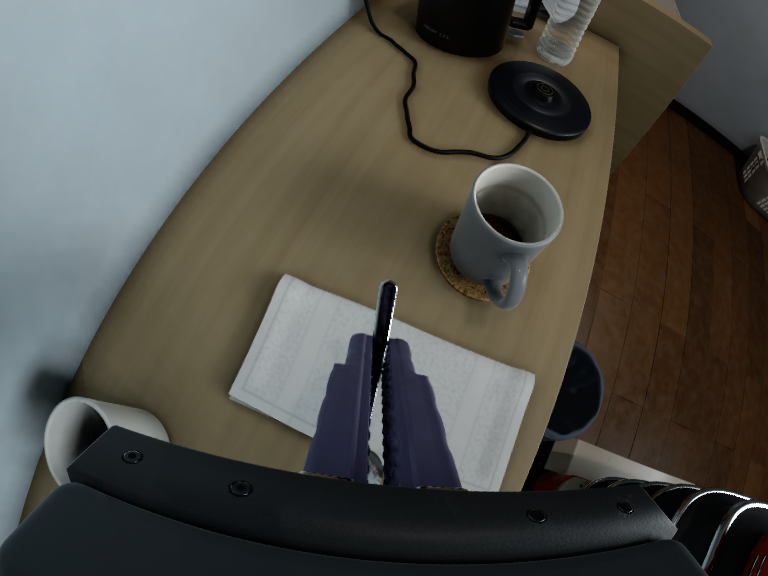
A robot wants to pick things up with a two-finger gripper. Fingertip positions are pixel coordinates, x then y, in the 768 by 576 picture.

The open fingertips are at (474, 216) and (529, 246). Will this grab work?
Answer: No

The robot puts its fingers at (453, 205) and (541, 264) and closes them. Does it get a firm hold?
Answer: Yes

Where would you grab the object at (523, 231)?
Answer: [[454, 202], [543, 262]]

